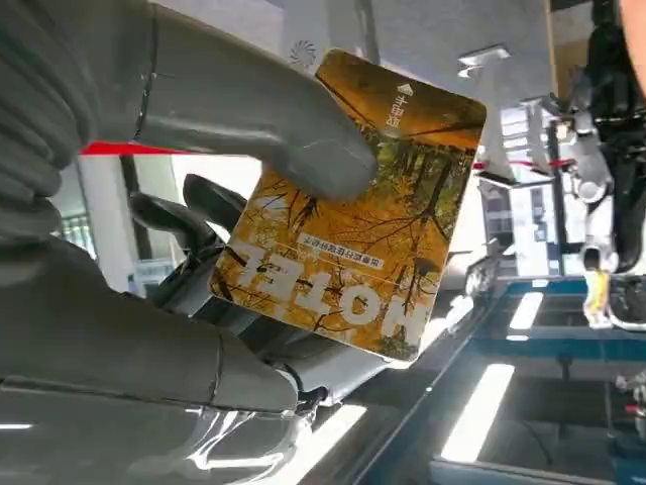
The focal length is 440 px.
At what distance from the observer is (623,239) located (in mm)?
1665

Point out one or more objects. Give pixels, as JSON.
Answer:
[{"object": "card", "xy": [356, 202]}]

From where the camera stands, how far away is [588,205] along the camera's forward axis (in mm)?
1637

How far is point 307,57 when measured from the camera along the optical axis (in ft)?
4.609

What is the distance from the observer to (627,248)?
1663 mm

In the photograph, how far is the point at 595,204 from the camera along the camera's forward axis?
1.620 m

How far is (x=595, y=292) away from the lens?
6.059 feet

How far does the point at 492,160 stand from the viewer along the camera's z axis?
3.380 meters

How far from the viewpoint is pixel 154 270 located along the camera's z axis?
11.754 ft
